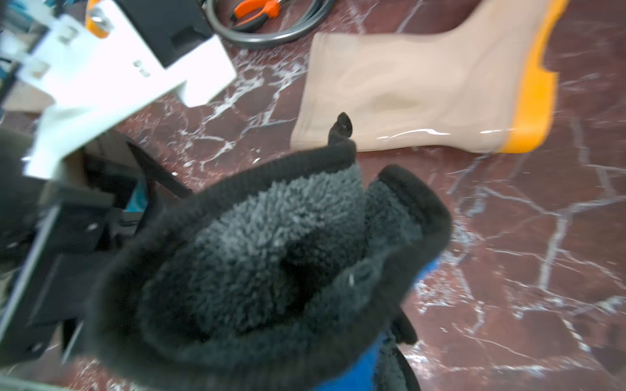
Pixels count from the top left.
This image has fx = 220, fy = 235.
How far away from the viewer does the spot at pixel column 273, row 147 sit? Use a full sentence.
The range from the camera to the spot at pixel column 273, row 147 is 0.330 metres.

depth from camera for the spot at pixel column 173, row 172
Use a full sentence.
The spot at pixel column 173, row 172 lies at roughly 0.357 metres from the camera.

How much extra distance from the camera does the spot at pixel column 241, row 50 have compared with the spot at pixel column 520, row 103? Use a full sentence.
The front-to-back separation from the spot at pixel column 520, row 103 back to the spot at pixel column 241, row 50 is 0.162 metres.

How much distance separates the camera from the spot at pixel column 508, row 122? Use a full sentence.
The distance between the lens and the spot at pixel column 508, row 122 is 0.222 metres.

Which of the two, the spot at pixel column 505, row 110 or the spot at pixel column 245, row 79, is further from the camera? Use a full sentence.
Depth comparison of the spot at pixel column 505, row 110 and the spot at pixel column 245, row 79: the farther is the spot at pixel column 245, row 79.

